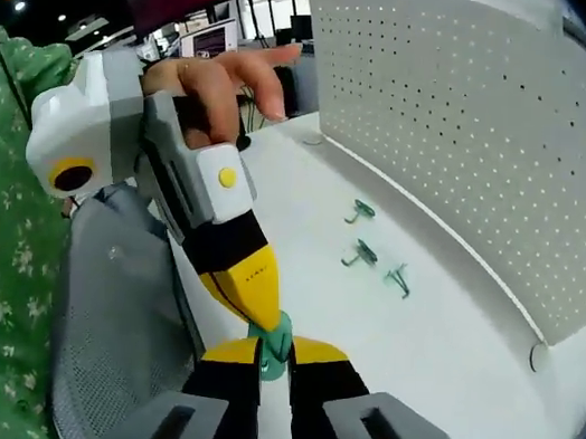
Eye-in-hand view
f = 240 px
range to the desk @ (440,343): 237mm
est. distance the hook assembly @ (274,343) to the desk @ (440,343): 256mm
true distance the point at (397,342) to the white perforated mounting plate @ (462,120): 311mm
